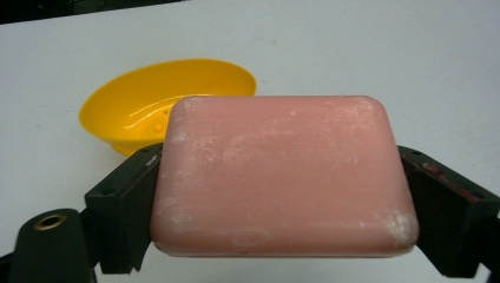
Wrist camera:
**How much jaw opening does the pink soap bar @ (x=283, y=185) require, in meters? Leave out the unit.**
0.05

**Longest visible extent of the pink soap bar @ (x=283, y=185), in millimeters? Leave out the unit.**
70

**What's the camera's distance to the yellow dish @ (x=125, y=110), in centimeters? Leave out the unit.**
20

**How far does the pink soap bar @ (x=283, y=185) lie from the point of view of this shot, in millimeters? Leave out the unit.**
70

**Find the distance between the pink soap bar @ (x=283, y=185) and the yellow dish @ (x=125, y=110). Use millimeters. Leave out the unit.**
176

